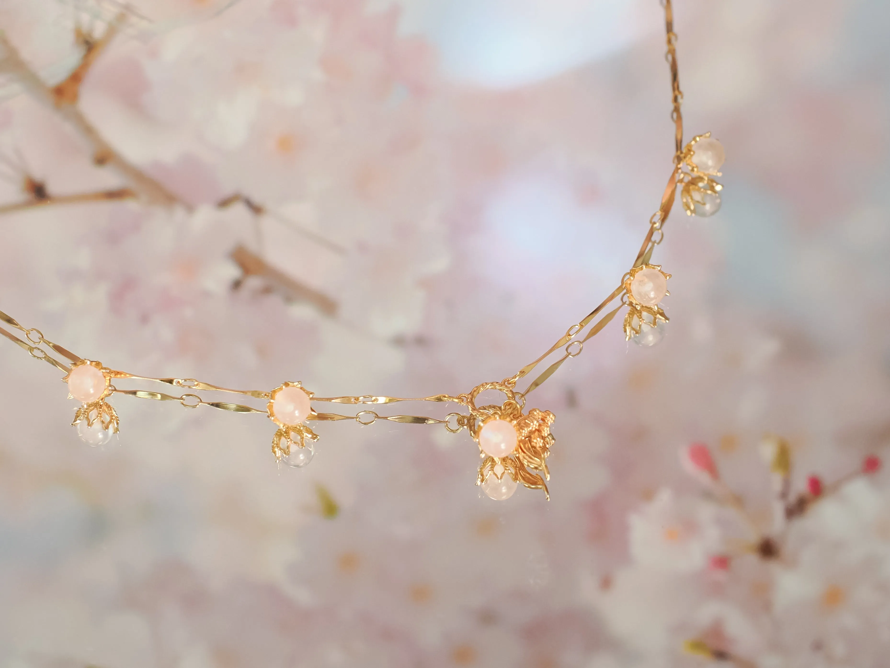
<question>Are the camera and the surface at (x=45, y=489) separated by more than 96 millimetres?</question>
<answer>yep</answer>
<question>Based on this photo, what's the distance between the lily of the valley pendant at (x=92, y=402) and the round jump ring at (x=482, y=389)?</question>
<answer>It's about 6.7 centimetres.</answer>
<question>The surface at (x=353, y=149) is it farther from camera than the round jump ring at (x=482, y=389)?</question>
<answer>yep</answer>
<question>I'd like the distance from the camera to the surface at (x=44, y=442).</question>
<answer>Estimated at 20.6 centimetres.</answer>
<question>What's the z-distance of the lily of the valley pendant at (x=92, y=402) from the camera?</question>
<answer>Depth: 17.3 centimetres.</answer>
